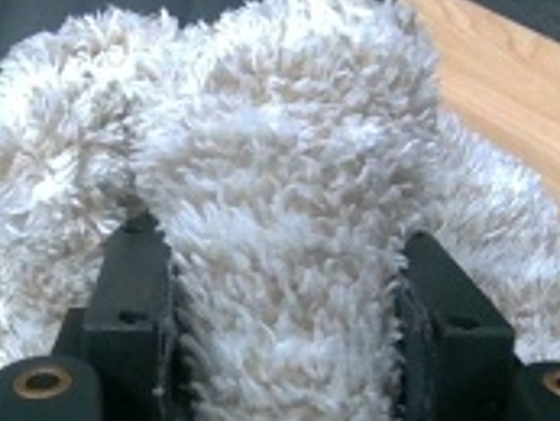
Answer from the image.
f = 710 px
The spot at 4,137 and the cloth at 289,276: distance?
I'd say 0.049m.
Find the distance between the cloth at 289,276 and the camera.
Roughly 0.089m.
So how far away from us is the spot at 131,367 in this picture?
Roughly 0.073m.
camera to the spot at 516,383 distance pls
I'd estimate 0.072m.
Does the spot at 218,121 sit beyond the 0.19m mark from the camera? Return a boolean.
false
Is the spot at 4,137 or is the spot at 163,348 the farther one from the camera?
The spot at 4,137 is the farther one.
